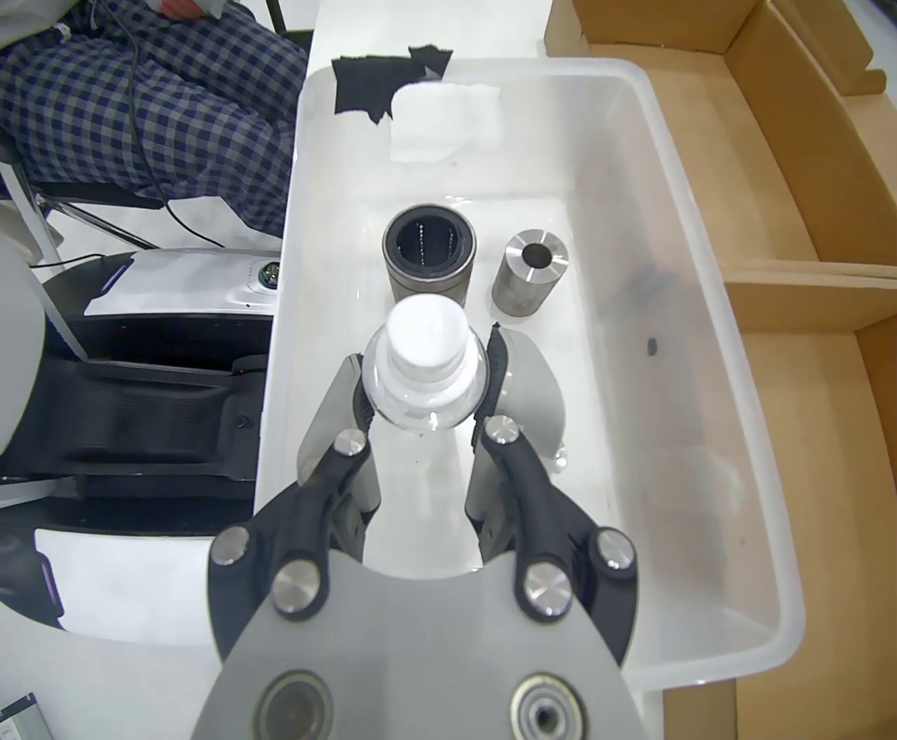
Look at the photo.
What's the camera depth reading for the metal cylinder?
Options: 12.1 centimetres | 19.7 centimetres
19.7 centimetres
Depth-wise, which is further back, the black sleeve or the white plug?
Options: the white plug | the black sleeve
the black sleeve
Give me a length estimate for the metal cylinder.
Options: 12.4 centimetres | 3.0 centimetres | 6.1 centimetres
6.1 centimetres
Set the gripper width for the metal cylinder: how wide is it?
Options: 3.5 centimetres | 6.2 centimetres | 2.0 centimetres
3.5 centimetres
